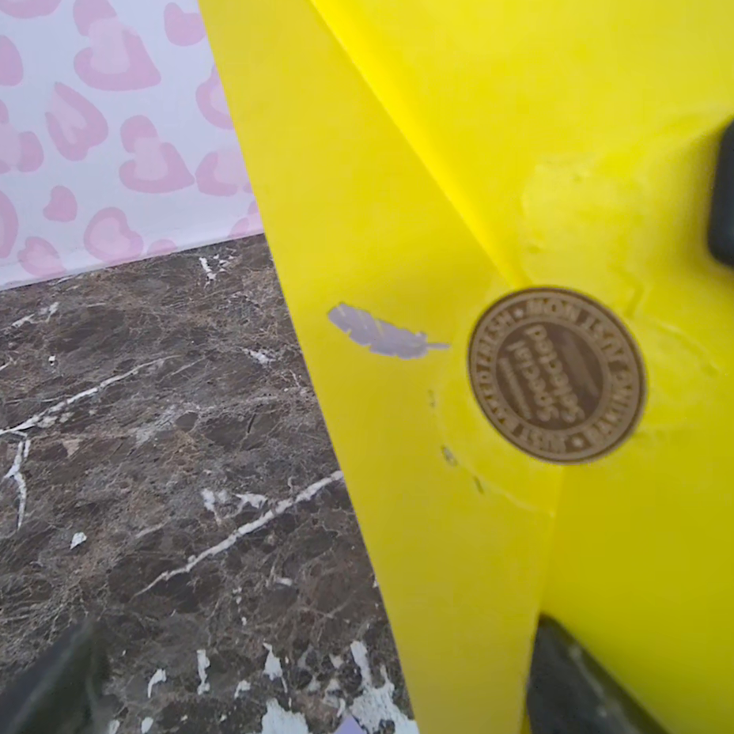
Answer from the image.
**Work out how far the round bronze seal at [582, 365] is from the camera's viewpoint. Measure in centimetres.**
6.5 cm

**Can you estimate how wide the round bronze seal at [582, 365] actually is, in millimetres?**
20 mm

